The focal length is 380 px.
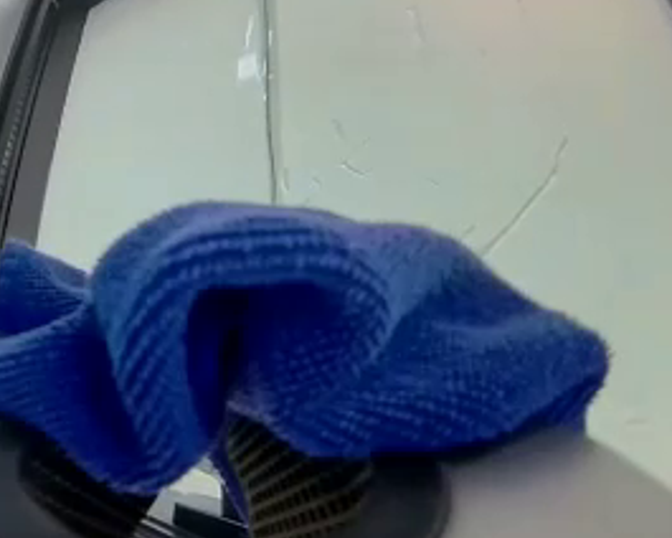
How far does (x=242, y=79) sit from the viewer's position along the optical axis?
0.380m

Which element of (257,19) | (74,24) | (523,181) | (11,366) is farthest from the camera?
(74,24)

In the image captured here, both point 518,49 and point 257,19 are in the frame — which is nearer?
point 518,49

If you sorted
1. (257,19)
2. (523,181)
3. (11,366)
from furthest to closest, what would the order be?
(257,19)
(523,181)
(11,366)

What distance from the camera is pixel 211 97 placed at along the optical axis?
0.390 meters

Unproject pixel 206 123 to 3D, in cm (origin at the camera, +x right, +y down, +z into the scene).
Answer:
(-14.0, -16.1, 38.8)

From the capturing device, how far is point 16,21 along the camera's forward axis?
17.19 inches

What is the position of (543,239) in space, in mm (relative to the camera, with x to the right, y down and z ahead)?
(154, -15, 289)

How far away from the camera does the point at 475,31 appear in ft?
1.019

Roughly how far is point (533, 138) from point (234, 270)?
1.005 feet

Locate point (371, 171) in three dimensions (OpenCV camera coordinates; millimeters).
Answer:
(33, -82, 331)

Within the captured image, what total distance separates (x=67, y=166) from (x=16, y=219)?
0.373 feet

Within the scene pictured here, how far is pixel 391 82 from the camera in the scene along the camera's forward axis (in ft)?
1.083

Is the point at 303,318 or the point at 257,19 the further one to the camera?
the point at 257,19

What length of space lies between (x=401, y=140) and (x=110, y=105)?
41.7 cm

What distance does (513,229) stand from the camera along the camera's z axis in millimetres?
296

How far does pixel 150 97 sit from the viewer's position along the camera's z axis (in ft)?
1.382

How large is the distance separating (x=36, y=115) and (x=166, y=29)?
260mm

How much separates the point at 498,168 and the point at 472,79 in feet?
0.266

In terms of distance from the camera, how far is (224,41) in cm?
39.3

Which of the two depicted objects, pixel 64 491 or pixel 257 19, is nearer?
pixel 64 491

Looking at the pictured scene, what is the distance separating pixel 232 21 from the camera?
393mm

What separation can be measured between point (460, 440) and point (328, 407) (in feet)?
0.082
